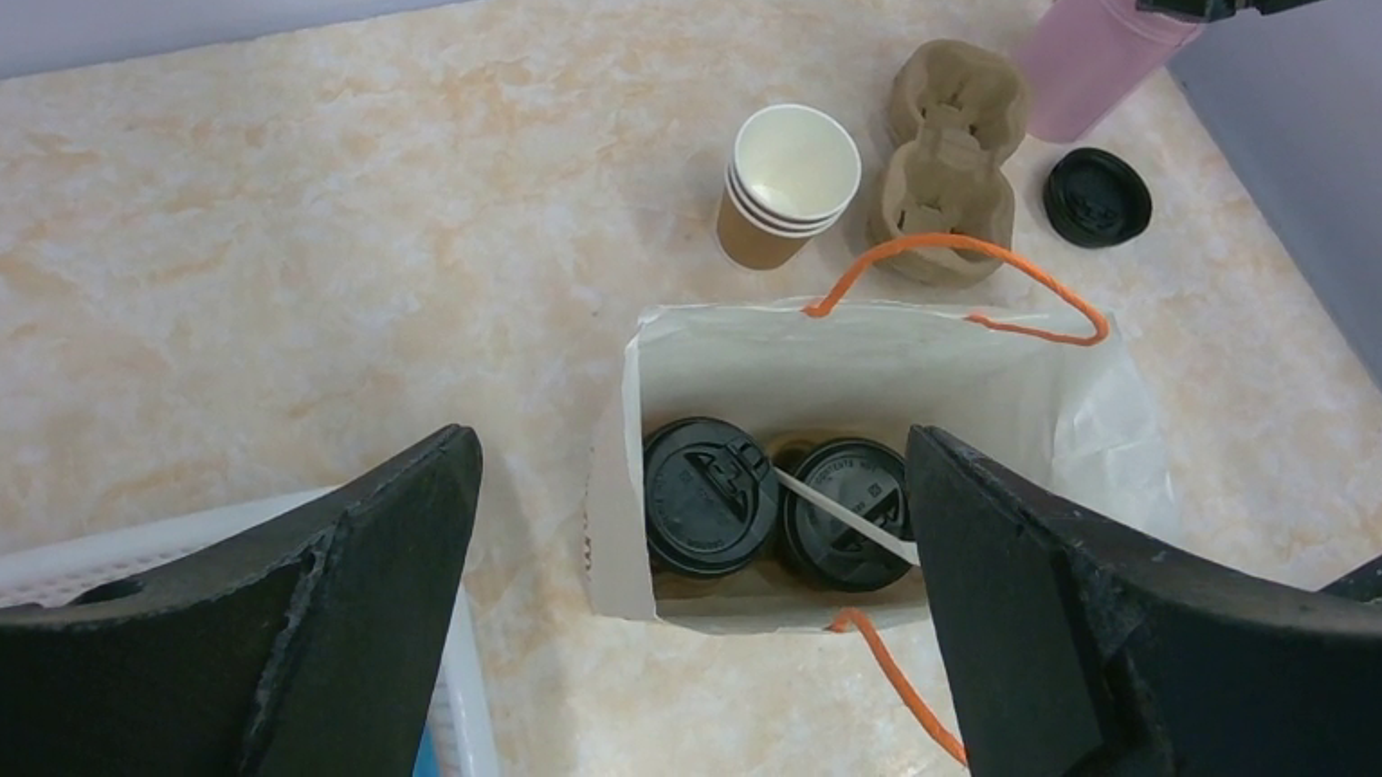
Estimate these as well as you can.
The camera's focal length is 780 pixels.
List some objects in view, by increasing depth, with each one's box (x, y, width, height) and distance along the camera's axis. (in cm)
- white paper bag: [586, 299, 592, 332]; 36.2 cm
- black plastic lid: [643, 418, 137, 161]; 43.0 cm
- black plastic lid: [780, 438, 132, 155]; 45.6 cm
- white paper cup: [732, 105, 129, 120]; 52.6 cm
- brown cardboard cup carrier: [868, 40, 161, 247]; 67.4 cm
- black plastic lid: [1043, 148, 110, 101]; 69.2 cm

